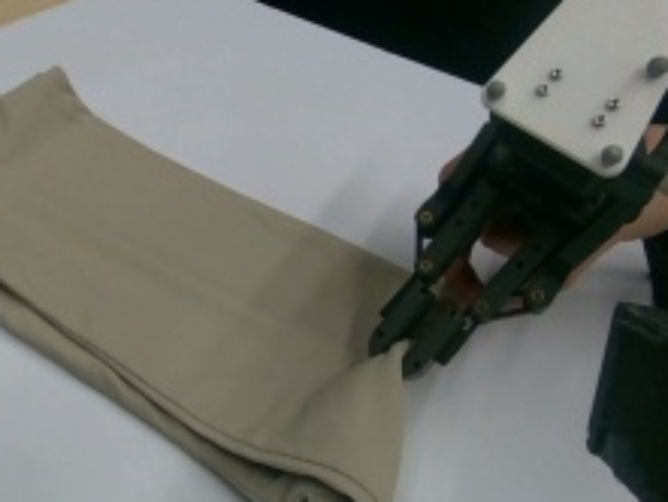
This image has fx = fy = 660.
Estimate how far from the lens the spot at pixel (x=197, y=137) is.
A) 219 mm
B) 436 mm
B) 436 mm
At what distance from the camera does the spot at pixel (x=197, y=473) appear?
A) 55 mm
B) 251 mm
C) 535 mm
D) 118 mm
B) 251 mm
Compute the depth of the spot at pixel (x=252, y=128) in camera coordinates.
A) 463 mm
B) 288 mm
A) 463 mm
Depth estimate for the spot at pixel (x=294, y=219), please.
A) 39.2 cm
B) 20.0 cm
A) 39.2 cm
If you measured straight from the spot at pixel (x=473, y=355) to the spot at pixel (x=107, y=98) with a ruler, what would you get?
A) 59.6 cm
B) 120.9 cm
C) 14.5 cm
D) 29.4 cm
D) 29.4 cm
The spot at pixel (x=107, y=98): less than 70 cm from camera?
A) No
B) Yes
B) Yes
